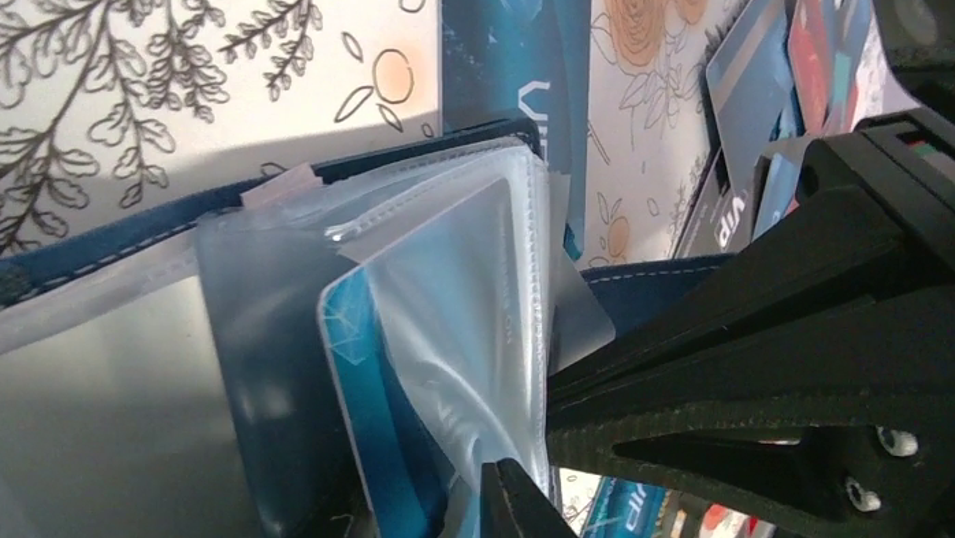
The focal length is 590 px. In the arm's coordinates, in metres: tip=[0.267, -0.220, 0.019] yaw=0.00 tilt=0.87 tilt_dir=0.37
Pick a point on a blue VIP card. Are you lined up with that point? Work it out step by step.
Blue VIP card: pixel (749, 71)
Going straight down, the gripper lands at: (435, 490)
Gap right in the picture ~ 0.188 m
Gap up in the picture ~ 0.088 m
Picture right, in the arm's axes = (cos(yaw), sin(yaw)) = (cos(0.00), sin(0.00)) = (1.000, 0.000)
Picture up, in the arm's axes = (-sin(yaw), cos(yaw)) = (0.000, 1.000)
Move = gap right * picture right + gap up * picture up = 0.188 * (1.000, 0.000) + 0.088 * (0.000, 1.000) = (0.188, 0.088) m
Target = tip + move = (0.267, -0.220) + (0.188, 0.088) = (0.455, -0.132) m
Length of the move = sqrt(0.188**2 + 0.088**2) = 0.208 m
Lined up (within 0.02 m)? 0.208 >= 0.02, so no
